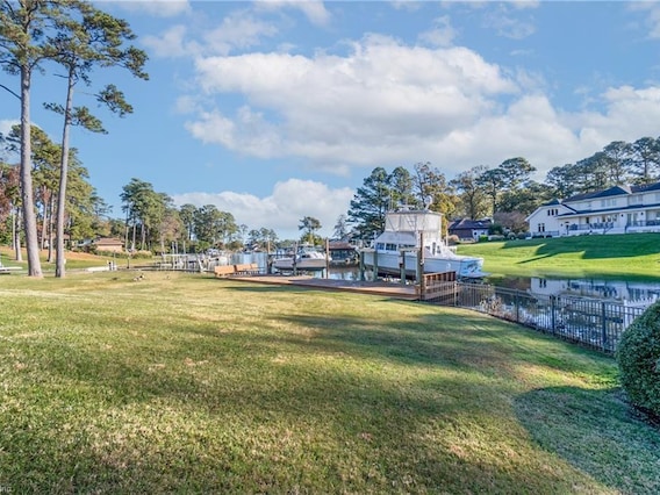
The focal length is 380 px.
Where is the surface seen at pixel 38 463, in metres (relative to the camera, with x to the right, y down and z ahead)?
(-1.94, 1.44, 2.61)

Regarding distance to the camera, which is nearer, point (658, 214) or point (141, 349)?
point (141, 349)

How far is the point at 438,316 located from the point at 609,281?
18.8 metres

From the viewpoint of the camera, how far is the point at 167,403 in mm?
3509

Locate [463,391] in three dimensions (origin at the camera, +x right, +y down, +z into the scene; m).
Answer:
(1.58, 1.69, 4.43)

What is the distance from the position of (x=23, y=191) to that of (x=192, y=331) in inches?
586

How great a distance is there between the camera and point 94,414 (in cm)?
321

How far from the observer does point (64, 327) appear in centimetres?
541

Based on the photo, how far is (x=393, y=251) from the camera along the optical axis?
28.4 meters

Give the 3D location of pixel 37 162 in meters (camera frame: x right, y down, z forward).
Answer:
(-25.19, -7.38, 33.79)

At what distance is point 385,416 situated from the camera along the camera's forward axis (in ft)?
11.9

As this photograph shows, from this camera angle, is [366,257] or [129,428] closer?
[129,428]

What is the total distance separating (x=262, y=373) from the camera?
437 cm

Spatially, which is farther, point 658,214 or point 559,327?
point 658,214

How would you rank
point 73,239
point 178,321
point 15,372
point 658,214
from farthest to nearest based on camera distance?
point 73,239 > point 658,214 > point 178,321 > point 15,372

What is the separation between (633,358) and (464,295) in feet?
29.6

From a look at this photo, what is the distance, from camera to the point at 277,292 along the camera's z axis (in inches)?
553

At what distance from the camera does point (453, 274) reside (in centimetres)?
1621

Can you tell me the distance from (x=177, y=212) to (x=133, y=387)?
274 feet

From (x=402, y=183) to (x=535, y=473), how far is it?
48.2m

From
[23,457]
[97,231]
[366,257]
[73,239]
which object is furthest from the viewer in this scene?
[97,231]

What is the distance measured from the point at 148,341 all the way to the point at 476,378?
4388 mm

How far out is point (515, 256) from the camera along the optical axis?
39716mm
